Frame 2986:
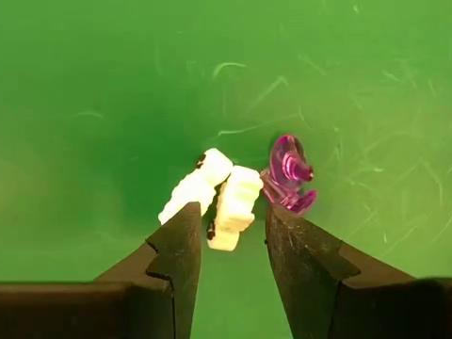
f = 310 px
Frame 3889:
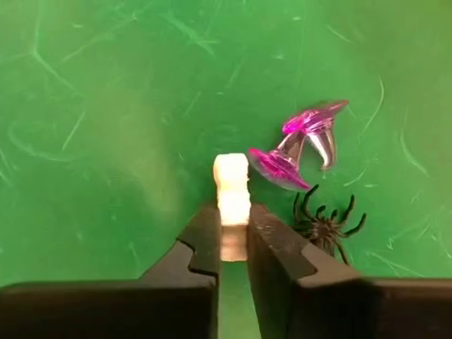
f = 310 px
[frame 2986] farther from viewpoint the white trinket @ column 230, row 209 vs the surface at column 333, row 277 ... The white trinket @ column 230, row 209.
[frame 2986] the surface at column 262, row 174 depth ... 12 cm.
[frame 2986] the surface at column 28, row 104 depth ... 11 cm.
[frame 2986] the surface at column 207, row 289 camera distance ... 13 cm.
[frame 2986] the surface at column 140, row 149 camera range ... 12 cm.
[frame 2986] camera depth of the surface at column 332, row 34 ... 12 cm.
